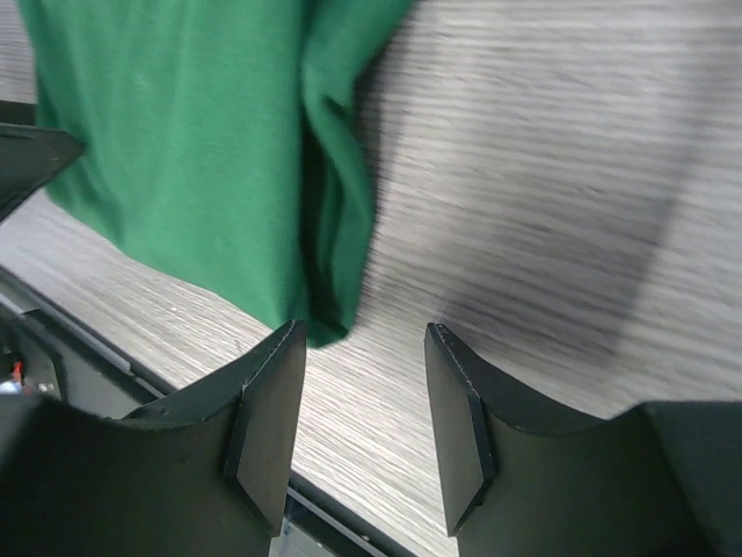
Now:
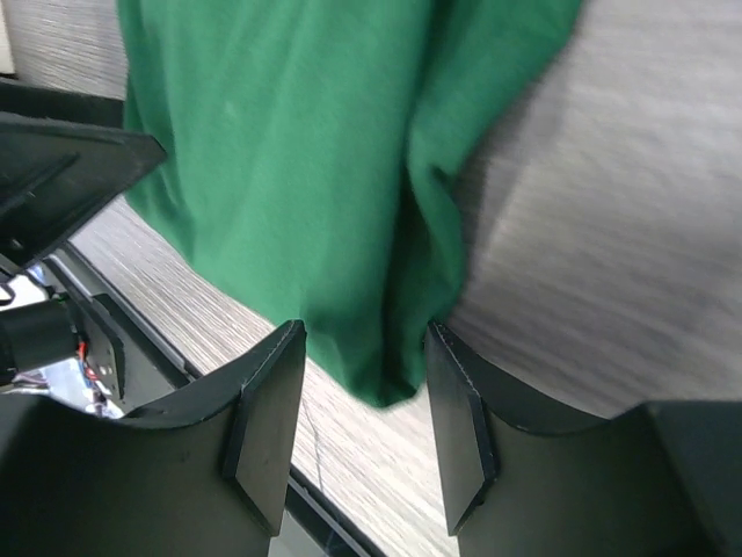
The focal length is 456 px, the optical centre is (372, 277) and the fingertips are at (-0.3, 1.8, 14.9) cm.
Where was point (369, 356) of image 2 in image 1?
[297, 299]
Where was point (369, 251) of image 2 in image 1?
[281, 189]
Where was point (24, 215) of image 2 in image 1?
out of view
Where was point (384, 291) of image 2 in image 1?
[300, 231]
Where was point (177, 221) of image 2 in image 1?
[103, 208]
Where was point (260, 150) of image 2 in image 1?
[172, 110]
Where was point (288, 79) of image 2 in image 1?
[188, 33]
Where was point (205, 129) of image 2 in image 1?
[120, 107]
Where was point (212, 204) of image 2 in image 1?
[135, 181]
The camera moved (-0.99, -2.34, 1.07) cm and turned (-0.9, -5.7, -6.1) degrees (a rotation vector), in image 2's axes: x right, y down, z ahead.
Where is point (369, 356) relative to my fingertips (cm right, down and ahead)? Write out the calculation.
Same point in image 1: (297, 299)
Lens distortion: small
Corrected for the turn = (297, 299) rotated by (0.9, 5.7, 6.1) degrees = (341, 286)
Disparity in y = 286 − 356 = -70 px
Pixels from centre = 286 − 277 = 9 px
Depth = (focal length × move down − pixels from centre × move ahead) ÷ disparity = (456 × (-2.34) − 9 × 1.07) ÷ (-70) = (-1067.04 − 9.63) ÷ (-70) = -1076.67 ÷ (-70) = 15.4 cm
Right of the camera = (x − centre x) × depth ÷ focal length = (369 − 372) × 15.4 ÷ 456 = -0.1 cm
Down from the camera = (y − centre y) × depth ÷ focal length = (356 − 277) × 15.4 ÷ 456 = 2.7 cm
From the fingertips = (right, down, depth) − fingertips = (-0.1, 2.7, 15.4) − (-0.3, 1.8, 14.9) = (0.2, 0.9, 0.5) cm
Between the fingers? yes
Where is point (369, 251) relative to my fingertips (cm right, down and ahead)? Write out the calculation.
Same point in image 1: (281, 189)
Lens distortion: small
Corrected for the turn = (281, 189) rotated by (0.9, 5.7, 6.1) degrees = (337, 176)
Disparity in y = 176 − 251 = -75 px
Pixels from centre = 176 − 277 = -101 px
Depth = (focal length × move down − pixels from centre × move ahead) ÷ disparity = (456 × (-2.34) − (-101) × 1.07) ÷ (-75) = (-1067.04 − (-108.07)) ÷ (-75) = -958.97 ÷ (-75) = 12.8 cm
Right of the camera = (x − centre x) × depth ÷ focal length = (369 − 372) × 12.8 ÷ 456 = -0.1 cm
Down from the camera = (y − centre y) × depth ÷ focal length = (251 − 277) × 12.8 ÷ 456 = -0.7 cm
From the fingertips = (right, down, depth) − fingertips = (-0.1, -0.7, 12.8) − (-0.3, 1.8, 14.9) = (0.2, -2.5, -2.1) cm
Between the fingers? no
